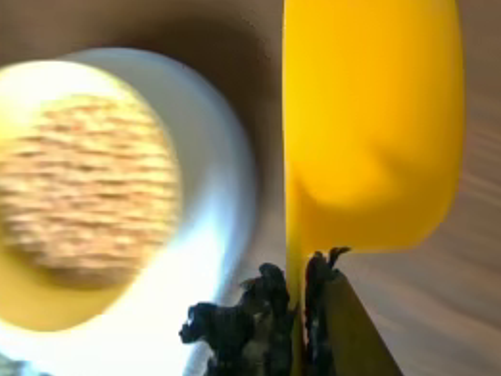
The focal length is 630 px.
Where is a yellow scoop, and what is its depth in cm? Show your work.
Position in the image: (373, 71)
Endpoints: (283, 115), (463, 115)
Span in the image = 463 - 283 = 180 px
True span ~ 3.1 cm
Depth = focal length * true span / span in the image = 630 * 3.1 / 180 = 10.8 cm
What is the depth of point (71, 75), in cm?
28.1
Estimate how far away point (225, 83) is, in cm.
34.8
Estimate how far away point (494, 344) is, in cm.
31.0
